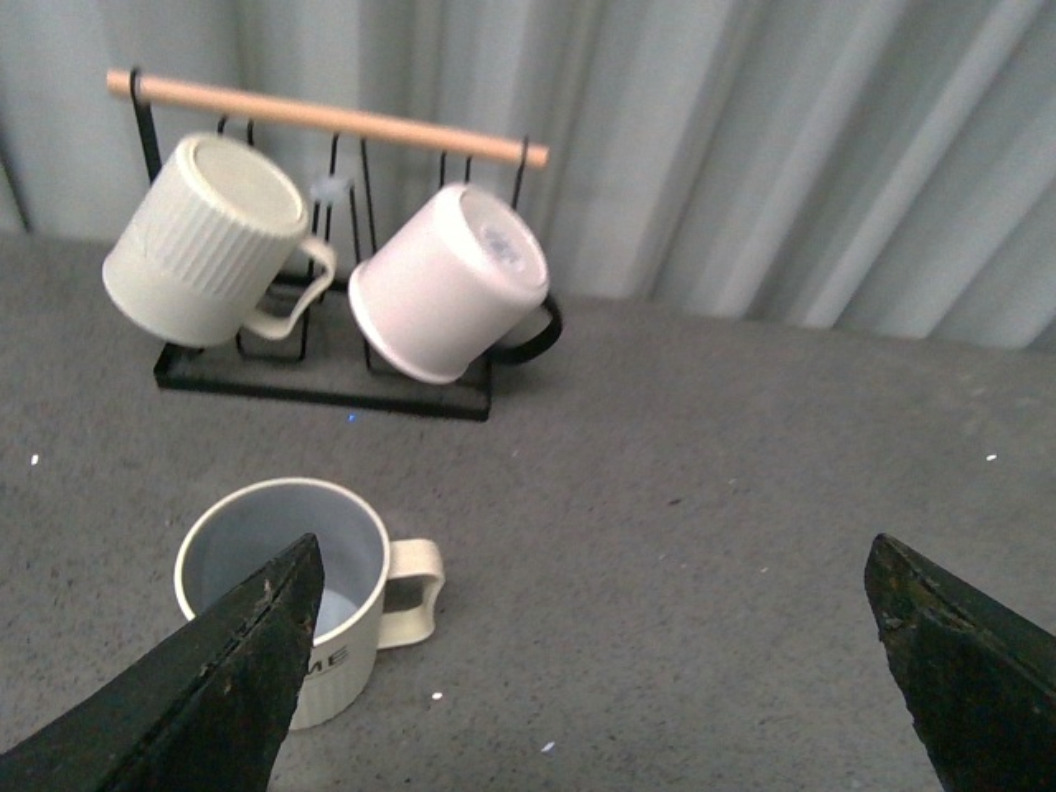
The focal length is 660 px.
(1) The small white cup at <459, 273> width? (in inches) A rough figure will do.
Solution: 3 inches.
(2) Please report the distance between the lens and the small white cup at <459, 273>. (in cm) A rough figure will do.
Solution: 36 centimetres.
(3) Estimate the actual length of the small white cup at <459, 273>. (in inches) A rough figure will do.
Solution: 5 inches.
